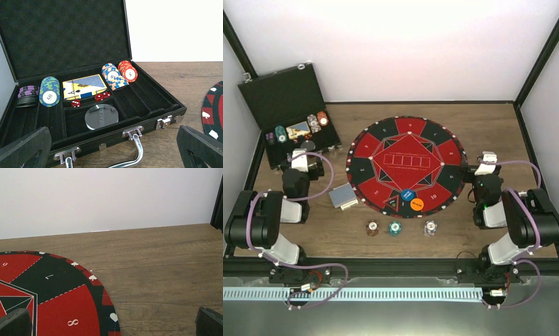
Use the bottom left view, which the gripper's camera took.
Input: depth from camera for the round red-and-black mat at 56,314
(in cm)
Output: 24.5 cm
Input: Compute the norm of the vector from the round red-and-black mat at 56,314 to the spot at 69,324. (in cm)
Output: 2.8 cm
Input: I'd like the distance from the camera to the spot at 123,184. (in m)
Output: 0.443 m
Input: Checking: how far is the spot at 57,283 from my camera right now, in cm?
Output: 30.1 cm
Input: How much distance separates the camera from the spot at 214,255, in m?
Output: 0.346 m
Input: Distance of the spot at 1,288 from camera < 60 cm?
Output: yes
